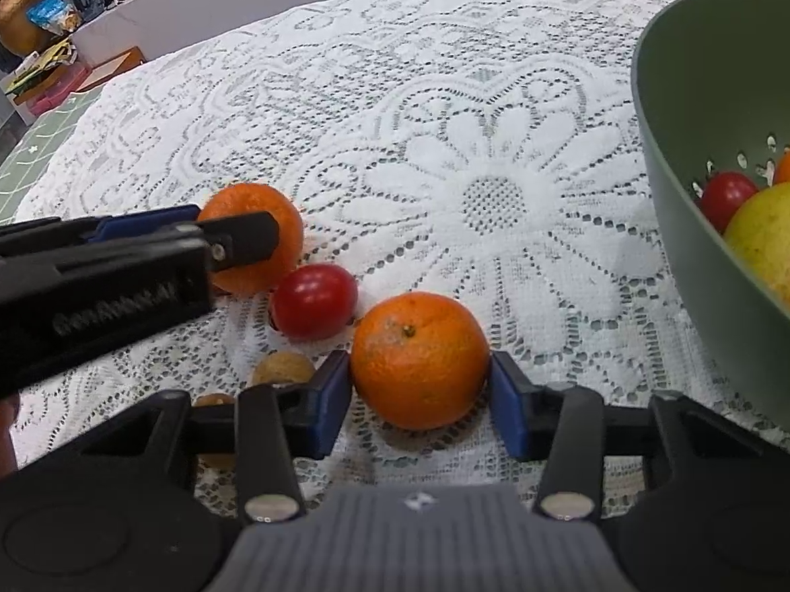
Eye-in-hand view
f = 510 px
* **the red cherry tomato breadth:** 3.5 cm
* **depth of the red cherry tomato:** 18.6 cm
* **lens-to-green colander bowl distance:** 17.5 cm
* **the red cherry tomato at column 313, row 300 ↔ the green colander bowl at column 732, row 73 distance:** 19.5 cm
